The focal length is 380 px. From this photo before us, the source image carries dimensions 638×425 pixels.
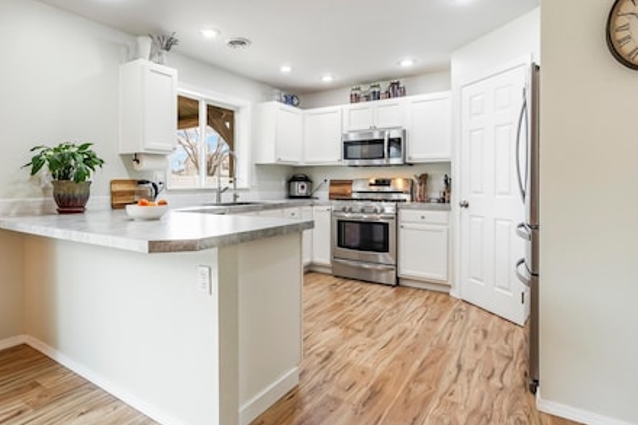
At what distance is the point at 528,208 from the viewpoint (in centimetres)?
228

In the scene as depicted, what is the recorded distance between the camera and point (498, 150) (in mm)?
3413

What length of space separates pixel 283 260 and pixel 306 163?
11.0 feet

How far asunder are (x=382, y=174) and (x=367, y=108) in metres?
0.90

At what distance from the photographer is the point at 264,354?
192cm

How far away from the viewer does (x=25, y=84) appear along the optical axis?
2.37 metres

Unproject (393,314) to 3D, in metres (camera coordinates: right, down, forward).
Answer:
(0.61, 0.86, 3.49)

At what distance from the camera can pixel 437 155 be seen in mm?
4429

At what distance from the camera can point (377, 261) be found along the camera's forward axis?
4482 millimetres

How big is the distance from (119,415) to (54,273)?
104cm

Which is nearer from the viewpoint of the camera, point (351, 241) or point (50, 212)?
point (50, 212)

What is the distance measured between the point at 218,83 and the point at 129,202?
1.81 metres

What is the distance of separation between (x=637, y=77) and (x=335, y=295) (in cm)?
284

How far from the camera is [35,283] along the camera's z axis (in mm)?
2373

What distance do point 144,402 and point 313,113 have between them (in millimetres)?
4105

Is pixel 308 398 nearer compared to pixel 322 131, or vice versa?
pixel 308 398

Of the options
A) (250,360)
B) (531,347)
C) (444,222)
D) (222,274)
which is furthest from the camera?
(444,222)

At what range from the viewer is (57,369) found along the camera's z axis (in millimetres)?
2166

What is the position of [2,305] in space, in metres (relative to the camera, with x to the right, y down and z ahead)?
(-2.17, 0.64, 2.36)

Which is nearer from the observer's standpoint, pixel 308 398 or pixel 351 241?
pixel 308 398

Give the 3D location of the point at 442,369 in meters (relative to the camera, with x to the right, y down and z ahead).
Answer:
(0.72, 0.93, 2.49)

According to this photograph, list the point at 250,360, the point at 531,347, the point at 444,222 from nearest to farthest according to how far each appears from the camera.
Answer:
the point at 250,360 < the point at 531,347 < the point at 444,222

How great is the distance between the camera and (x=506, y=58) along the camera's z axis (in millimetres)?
3322
